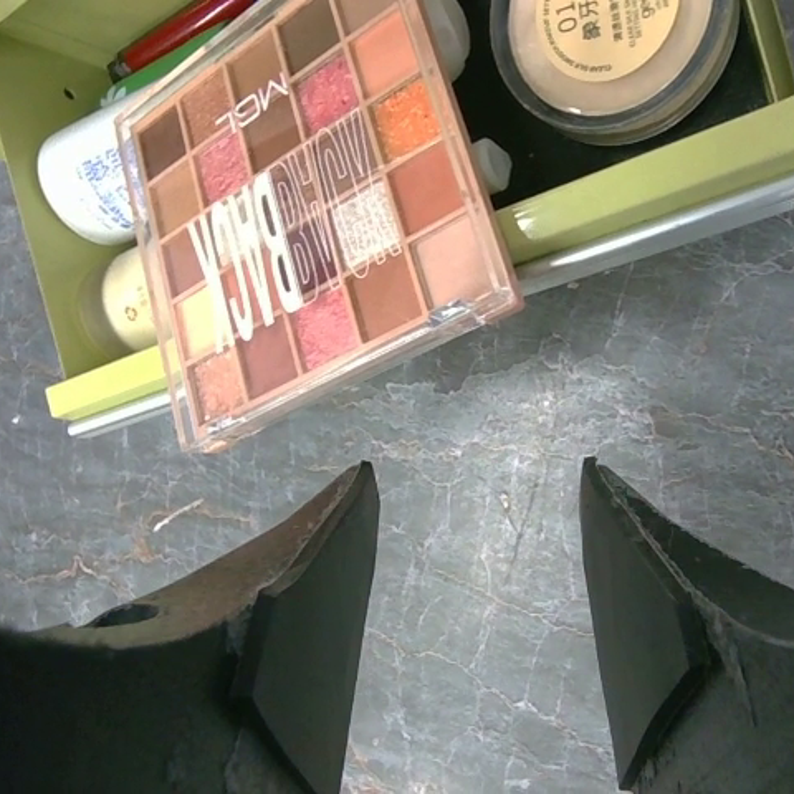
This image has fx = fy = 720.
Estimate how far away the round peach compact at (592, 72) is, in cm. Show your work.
Real span ~ 5.6 cm
Edge pixels: (502, 72), (720, 72)
Span in pixels = 720 - 502 = 218 px
Distance = focal length * real span / span in pixels = 720 * 5.6 / 218 = 18.5 cm
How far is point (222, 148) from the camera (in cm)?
19.6
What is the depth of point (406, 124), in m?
0.169
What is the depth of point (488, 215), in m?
0.158
